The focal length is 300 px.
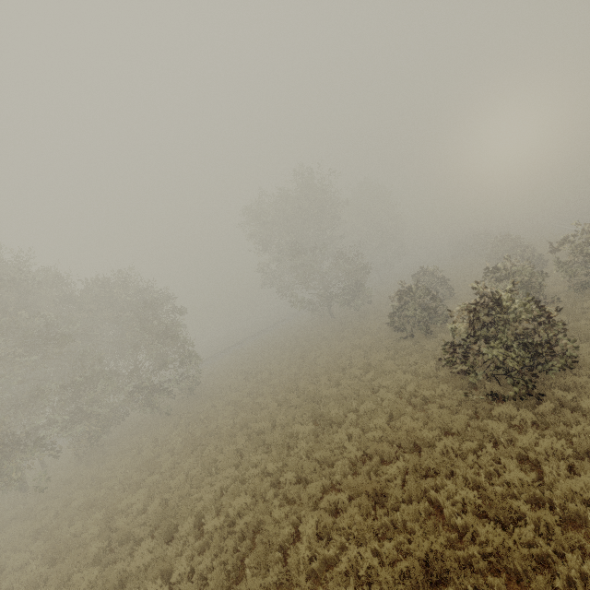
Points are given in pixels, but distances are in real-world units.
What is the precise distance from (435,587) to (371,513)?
1.69 m

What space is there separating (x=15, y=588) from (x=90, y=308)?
50.5 feet

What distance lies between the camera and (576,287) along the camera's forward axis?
54.4ft

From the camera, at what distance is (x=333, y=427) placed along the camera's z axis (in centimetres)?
1188

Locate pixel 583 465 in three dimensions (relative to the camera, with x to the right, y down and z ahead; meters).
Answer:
(6.19, 3.65, 6.34)

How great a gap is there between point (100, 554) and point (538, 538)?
12.4m

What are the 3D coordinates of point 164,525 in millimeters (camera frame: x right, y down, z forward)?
(-4225, 7480, 9555)

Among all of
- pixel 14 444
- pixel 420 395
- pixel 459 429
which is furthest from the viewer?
pixel 14 444

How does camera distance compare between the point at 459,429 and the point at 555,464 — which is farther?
the point at 459,429

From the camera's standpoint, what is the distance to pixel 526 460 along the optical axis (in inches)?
293

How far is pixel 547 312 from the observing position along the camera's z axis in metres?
9.02

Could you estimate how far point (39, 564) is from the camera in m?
10.3

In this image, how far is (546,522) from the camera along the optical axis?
573 cm

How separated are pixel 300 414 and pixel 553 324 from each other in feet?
34.6

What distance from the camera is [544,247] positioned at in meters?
29.2

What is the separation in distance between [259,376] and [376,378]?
11.5 m

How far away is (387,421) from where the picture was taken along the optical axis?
1141 cm

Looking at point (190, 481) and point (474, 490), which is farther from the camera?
point (190, 481)

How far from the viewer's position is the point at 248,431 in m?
14.7

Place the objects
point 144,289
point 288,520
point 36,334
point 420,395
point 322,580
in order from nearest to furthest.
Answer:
point 322,580 → point 288,520 → point 420,395 → point 36,334 → point 144,289

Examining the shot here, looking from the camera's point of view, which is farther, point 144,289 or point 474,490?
point 144,289
